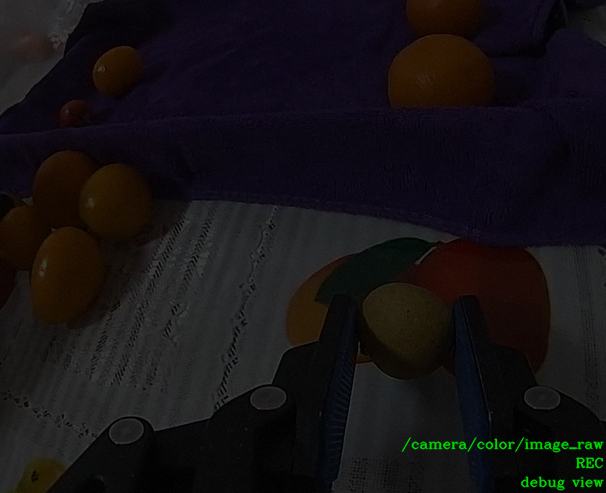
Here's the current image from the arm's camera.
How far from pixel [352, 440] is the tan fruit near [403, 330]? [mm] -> 40 mm
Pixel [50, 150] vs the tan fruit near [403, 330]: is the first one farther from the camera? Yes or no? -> Yes
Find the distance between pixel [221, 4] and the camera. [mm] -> 329 mm
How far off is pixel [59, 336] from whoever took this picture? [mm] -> 184 mm
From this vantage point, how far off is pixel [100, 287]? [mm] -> 184 mm
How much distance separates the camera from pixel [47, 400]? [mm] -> 164 mm
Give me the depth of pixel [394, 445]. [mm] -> 118 mm
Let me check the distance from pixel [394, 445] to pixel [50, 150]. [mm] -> 214 mm
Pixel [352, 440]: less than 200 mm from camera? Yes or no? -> Yes
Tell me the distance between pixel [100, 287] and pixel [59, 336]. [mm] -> 31 mm
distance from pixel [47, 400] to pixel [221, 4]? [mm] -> 300 mm
